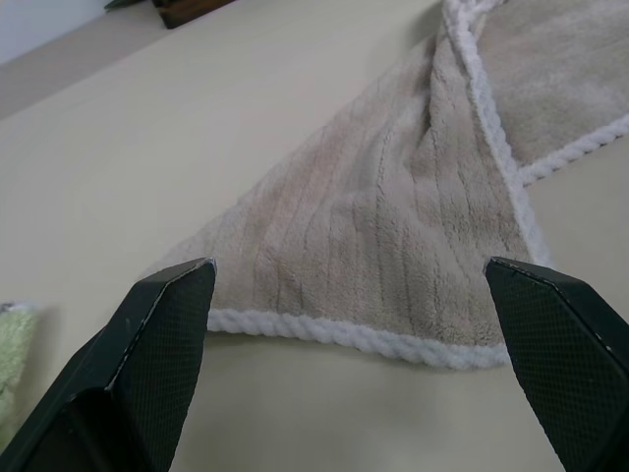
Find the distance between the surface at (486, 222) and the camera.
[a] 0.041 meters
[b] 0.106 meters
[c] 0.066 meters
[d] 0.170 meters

[d]

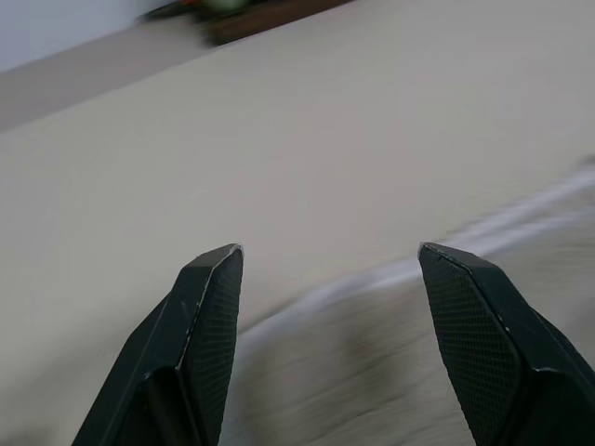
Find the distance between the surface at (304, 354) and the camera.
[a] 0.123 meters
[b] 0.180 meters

[a]

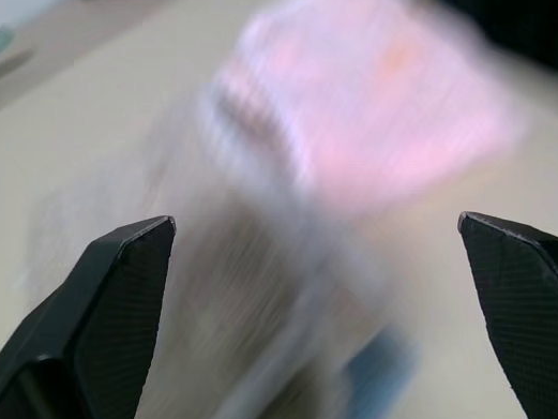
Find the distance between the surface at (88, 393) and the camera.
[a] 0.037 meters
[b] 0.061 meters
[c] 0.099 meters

[b]

